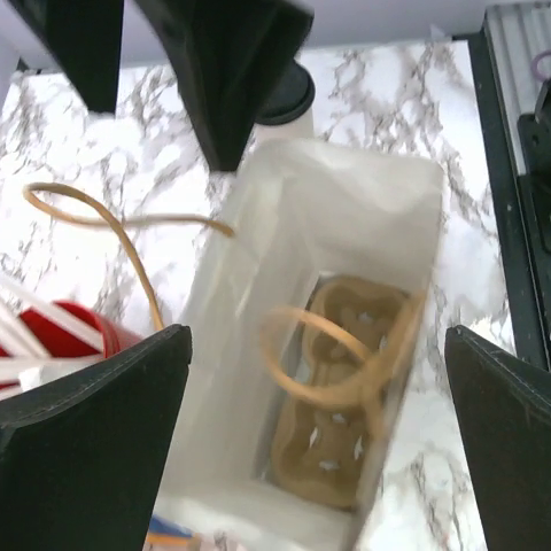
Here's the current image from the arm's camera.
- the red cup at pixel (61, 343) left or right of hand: Left.
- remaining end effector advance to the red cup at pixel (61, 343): 13.7 cm.
